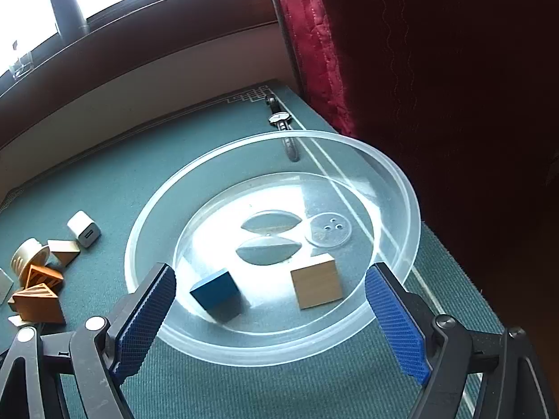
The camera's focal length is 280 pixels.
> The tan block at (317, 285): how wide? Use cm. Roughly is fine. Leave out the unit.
3
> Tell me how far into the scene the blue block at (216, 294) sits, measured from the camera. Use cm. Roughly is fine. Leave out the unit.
18
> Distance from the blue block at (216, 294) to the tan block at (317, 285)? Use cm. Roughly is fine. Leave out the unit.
7
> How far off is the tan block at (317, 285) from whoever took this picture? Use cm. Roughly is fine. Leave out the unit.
17
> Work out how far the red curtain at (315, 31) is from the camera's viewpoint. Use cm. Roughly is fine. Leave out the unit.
31
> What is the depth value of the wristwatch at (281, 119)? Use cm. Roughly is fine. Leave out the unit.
37
